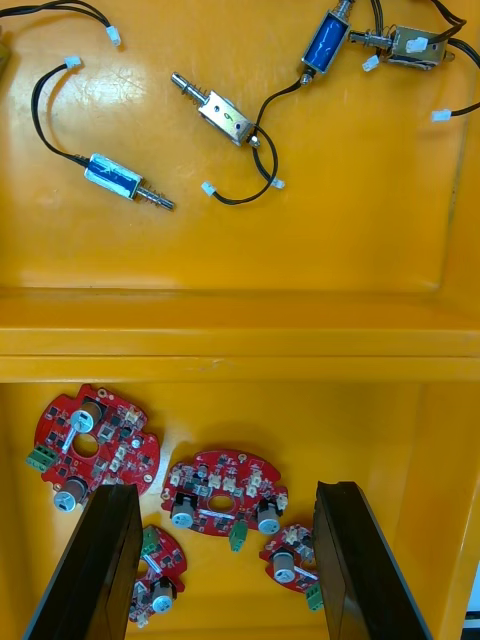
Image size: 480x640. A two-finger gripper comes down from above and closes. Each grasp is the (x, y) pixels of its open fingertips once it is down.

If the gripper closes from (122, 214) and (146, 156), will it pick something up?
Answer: Yes

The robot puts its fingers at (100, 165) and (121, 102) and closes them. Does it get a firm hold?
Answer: No

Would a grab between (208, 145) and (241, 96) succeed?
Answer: Yes

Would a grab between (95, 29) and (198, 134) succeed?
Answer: No

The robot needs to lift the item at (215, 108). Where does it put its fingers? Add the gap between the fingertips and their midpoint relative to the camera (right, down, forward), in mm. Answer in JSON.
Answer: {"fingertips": [[207, 150], [240, 90]], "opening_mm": 38, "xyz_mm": [-4, -110, 228]}

